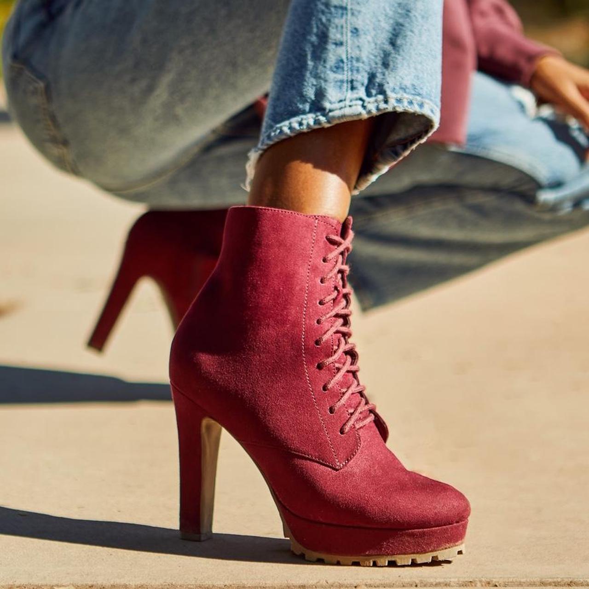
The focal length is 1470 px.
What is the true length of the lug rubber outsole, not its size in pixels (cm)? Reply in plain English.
Measured end to end, the lug rubber outsole is approximately 11.9 cm.
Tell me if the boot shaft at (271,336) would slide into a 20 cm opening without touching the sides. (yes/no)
yes
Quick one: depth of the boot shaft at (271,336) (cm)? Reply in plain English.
The estimated depth of the boot shaft at (271,336) from the camera is 101.7 cm.
